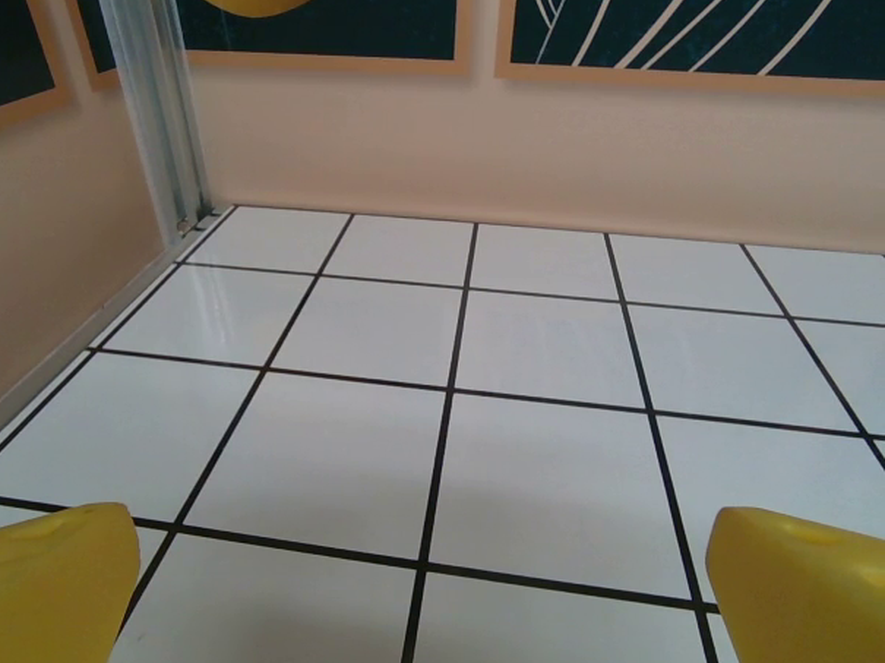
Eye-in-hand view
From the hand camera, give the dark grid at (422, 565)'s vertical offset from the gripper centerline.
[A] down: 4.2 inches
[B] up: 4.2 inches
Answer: A
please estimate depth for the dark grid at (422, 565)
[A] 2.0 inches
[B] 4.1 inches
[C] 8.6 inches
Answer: C
